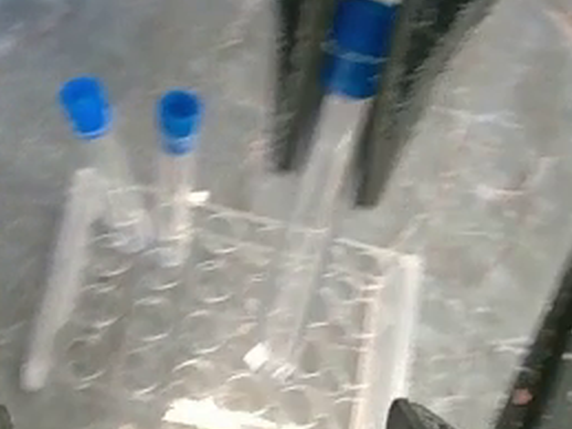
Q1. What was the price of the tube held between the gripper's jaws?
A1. The price of the tube cannot be determined from the photo.

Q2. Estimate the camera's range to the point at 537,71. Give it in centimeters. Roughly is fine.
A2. 43

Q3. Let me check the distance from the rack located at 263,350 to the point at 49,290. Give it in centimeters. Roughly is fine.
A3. 9

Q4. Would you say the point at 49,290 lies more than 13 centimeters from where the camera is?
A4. Yes.

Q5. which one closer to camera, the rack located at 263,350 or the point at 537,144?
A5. rack located at 263,350

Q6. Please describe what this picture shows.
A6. A dark gripper holds a clear, blue-capped tube over a transparent rack containing two other blue-capped tubes, all on a mottled grey surface.

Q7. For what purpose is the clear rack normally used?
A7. Holding test tubes upright

